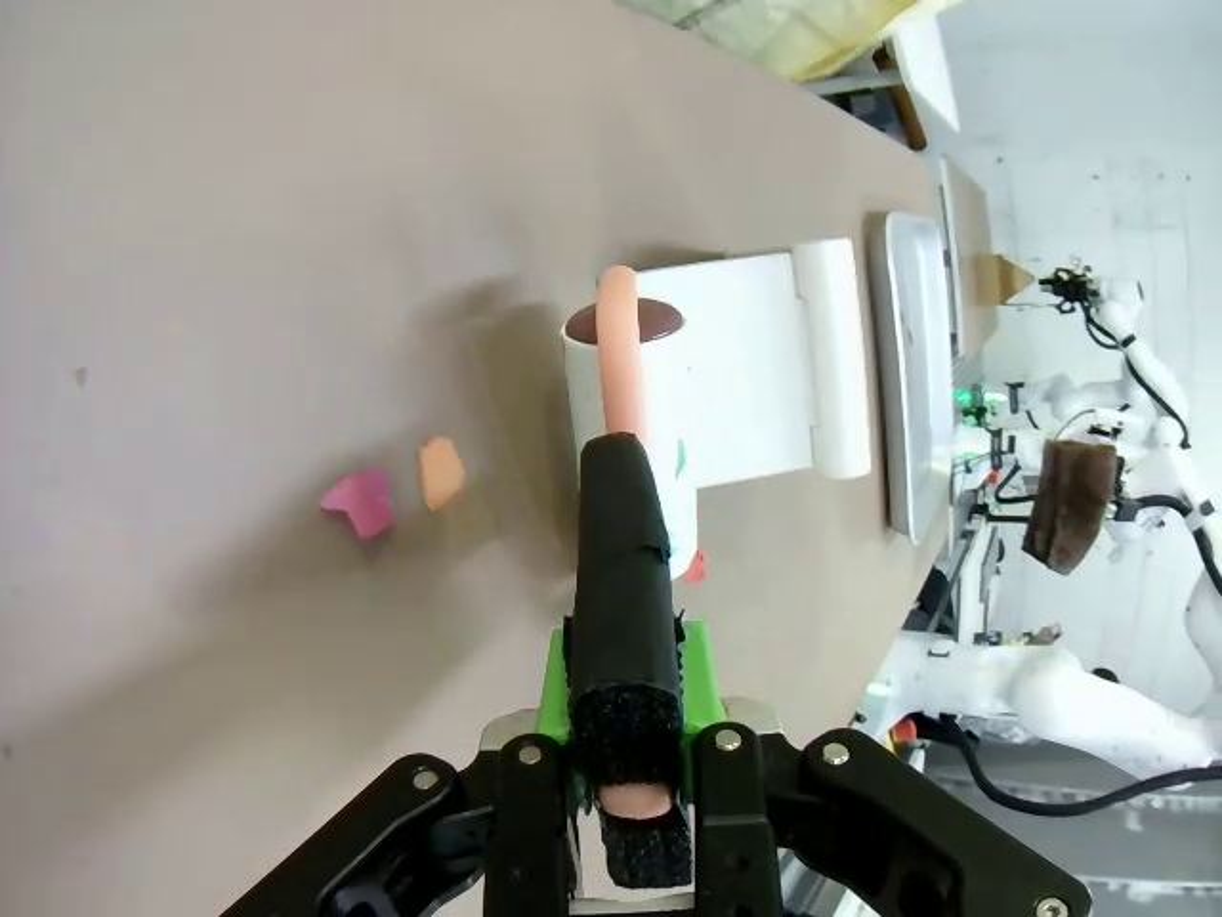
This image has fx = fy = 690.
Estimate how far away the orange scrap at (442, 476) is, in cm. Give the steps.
Actual size ≈ 2.2 cm
Endpoints: (437, 438), (446, 503)
Size in pixels = sqrt((446 - 437)^2 + (503 - 438)^2) = 66 px
Depth = focal length * actual size / size in pixels = 690 * 2.2 / 66 = 23.0 cm
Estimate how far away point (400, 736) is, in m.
0.217
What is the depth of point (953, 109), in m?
1.324
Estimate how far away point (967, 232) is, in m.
1.989
